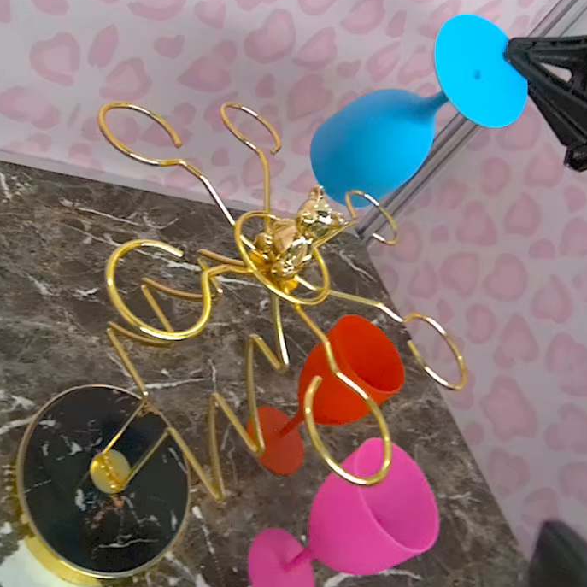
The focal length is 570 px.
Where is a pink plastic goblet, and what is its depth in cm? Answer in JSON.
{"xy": [375, 527], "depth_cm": 42.2}
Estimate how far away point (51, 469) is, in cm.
46.7
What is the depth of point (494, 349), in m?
0.903
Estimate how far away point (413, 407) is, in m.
0.815
